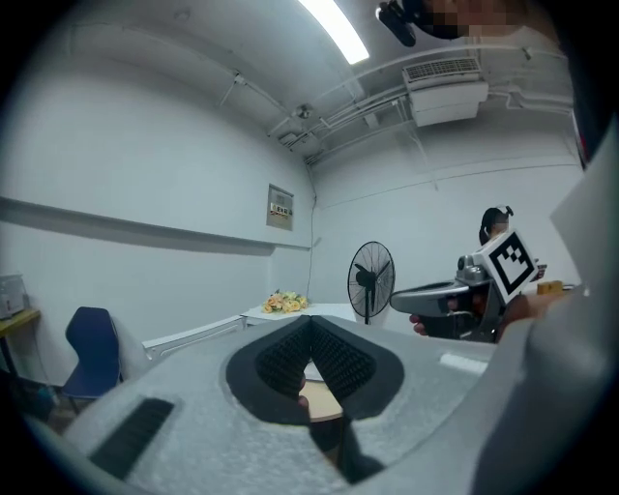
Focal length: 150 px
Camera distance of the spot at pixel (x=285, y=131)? 1.821 m
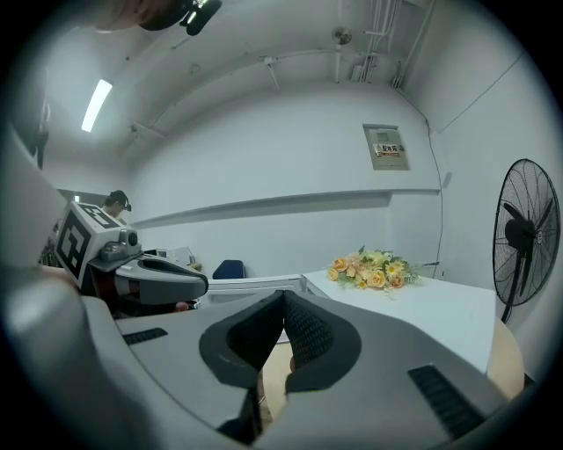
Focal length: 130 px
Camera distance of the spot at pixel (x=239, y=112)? 1.419 m
